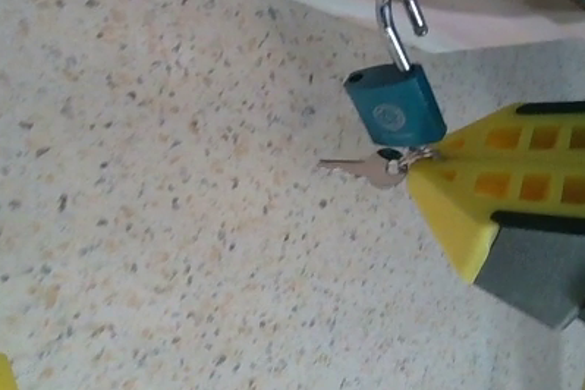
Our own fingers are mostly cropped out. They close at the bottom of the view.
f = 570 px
Q1. How far apart sideways are the gripper tips and the key @ column 381, row 169, and in what direction (centimetres)? Round it. Spell it out.
A1. right by three centimetres

Q2. How far apart sideways are the gripper tips and the padlock @ column 395, row 101, and in what direction (centimetres)? Round it. Spell it out.
A2. right by three centimetres

Q3. Does the robot need to move its hand up or down, as its camera sees things, to point at the padlock @ column 395, row 101?
A3. up

Q4. How far away along the pointing direction is the padlock @ column 395, row 101 from the gripper fingertips (centimetres)? Round it. Spell it out.
A4. nine centimetres

Q5. How far does the hand need to go straight ahead to be even with the key @ column 381, row 169 (centimetres)? Round it. Spell it out.
A5. ten centimetres

